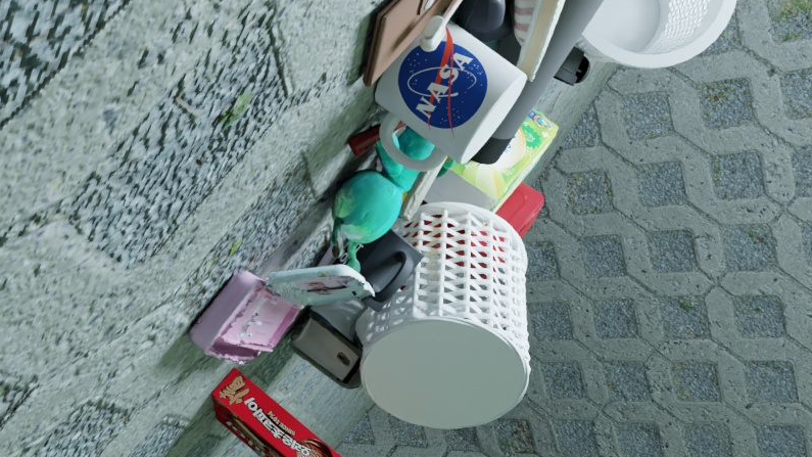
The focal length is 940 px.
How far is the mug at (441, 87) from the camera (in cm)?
77.8
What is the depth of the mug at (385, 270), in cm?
98.2
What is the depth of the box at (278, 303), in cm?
84.6
